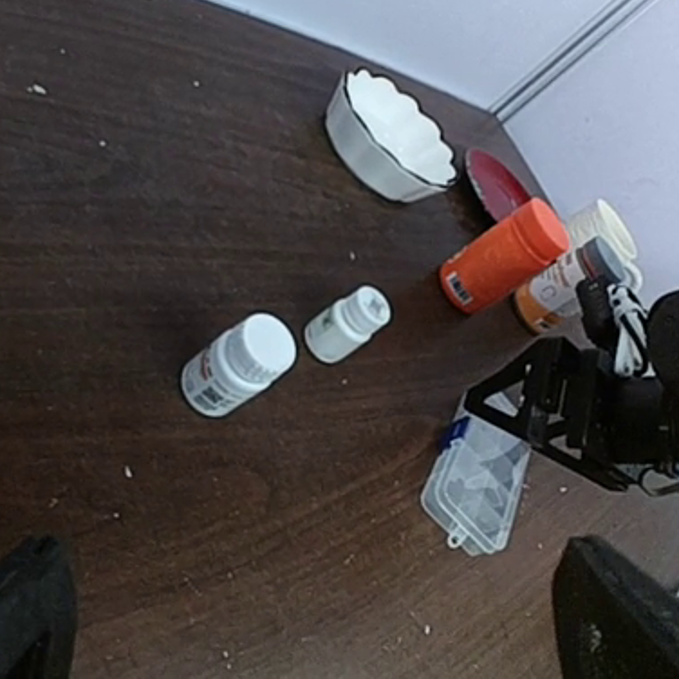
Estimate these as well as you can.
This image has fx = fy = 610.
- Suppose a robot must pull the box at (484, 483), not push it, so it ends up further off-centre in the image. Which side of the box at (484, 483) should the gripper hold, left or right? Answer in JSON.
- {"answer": "right"}
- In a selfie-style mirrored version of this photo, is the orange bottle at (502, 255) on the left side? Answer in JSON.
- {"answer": "yes"}
